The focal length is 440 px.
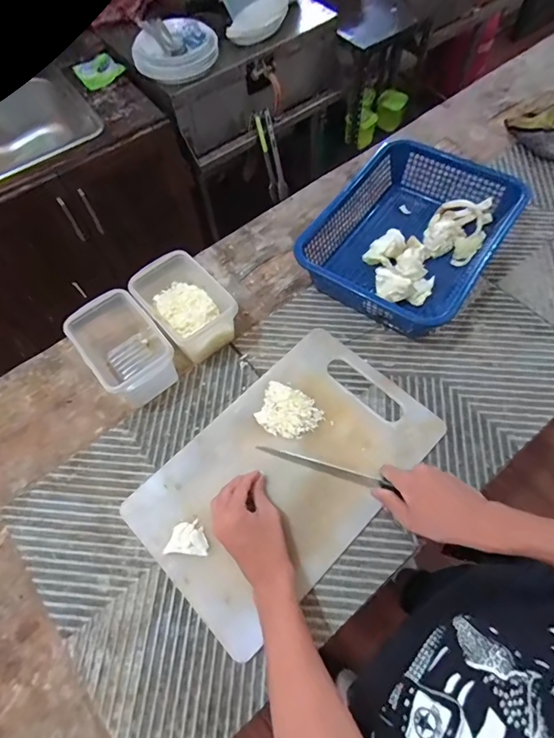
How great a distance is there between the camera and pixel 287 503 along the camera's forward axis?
57.2 cm

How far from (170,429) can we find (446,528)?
38.6cm

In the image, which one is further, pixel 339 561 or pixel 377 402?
pixel 377 402

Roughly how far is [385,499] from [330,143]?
4.652ft

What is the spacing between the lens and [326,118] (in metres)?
1.491

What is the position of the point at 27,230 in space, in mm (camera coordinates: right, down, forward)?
(-658, -367, 1151)

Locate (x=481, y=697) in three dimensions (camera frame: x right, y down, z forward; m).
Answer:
(0.154, 0.247, 0.328)

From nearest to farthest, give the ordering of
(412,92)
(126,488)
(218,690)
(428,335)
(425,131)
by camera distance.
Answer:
(218,690) → (126,488) → (428,335) → (425,131) → (412,92)

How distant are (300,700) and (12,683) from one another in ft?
1.208

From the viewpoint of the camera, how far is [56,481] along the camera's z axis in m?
0.613

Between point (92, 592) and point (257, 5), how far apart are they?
4.532 ft

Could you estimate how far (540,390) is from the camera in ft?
2.081

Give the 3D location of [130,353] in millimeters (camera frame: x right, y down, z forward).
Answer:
(-238, -26, 709)

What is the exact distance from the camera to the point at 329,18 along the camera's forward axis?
1261 mm

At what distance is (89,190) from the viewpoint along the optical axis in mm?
1145

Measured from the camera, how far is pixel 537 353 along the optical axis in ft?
2.167

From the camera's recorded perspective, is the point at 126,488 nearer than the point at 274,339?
Yes

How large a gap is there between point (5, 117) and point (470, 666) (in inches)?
65.92

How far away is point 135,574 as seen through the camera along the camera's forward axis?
1.809 feet

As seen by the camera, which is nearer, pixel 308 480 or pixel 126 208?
pixel 308 480

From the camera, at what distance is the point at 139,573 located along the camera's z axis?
1.812 feet

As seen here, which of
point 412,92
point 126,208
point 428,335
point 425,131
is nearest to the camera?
point 428,335

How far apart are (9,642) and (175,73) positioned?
1.240 m
